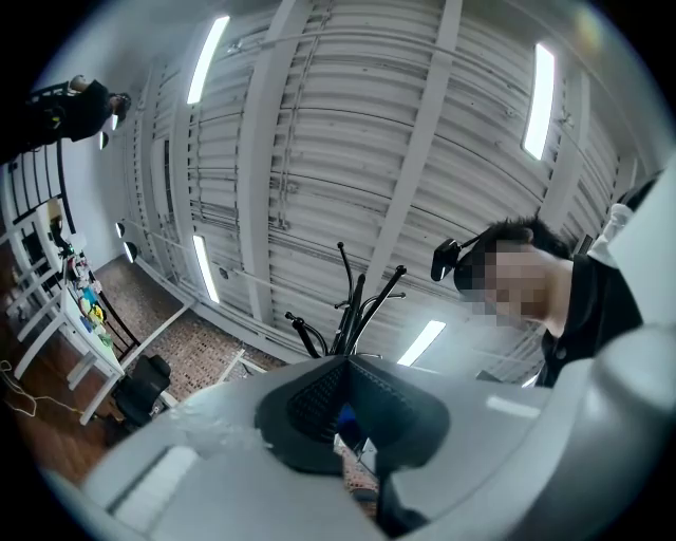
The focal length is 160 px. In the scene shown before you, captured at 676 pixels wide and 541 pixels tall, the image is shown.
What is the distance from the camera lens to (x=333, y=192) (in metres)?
1.628

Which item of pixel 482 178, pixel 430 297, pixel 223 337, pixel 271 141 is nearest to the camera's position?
pixel 482 178

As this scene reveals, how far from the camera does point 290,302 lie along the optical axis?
2.689 meters

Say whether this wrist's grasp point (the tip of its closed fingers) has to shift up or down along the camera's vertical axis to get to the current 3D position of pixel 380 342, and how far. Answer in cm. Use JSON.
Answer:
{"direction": "down", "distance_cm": 113.7}

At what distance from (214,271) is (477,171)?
4.337 m

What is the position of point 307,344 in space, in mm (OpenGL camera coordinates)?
(-67, -123, -264)

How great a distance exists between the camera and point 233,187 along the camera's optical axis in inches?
70.79

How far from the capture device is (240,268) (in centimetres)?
255.9

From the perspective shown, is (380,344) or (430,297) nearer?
(430,297)

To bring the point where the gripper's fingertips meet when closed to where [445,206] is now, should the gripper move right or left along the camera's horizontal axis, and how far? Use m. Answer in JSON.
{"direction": "right", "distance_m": 1.018}

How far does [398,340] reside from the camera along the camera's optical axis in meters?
2.532

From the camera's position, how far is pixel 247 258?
1.936 metres

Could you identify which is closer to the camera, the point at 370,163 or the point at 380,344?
the point at 370,163

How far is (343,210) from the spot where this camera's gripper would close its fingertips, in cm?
177.5

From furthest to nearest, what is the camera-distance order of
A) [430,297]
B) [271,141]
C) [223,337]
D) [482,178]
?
[223,337] > [430,297] > [271,141] > [482,178]

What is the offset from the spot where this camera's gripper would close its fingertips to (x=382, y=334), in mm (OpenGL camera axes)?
(610, -930, -2427)

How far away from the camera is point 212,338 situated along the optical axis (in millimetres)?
2507

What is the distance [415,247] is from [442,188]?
0.694 metres

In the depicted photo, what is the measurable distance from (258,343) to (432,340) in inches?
118.08

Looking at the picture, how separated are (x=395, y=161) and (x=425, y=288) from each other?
60.43 inches

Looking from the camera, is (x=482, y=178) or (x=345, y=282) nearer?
(x=482, y=178)

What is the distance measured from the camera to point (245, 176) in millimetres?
1374

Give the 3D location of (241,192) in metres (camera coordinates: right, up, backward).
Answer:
(-1.168, 0.928, -1.474)

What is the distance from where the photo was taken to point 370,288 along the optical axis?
1836 millimetres

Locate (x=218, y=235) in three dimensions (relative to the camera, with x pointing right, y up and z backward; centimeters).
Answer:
(-222.3, 70.8, -229.1)

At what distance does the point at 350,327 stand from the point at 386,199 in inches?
60.67

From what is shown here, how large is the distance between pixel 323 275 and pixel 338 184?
3.932ft
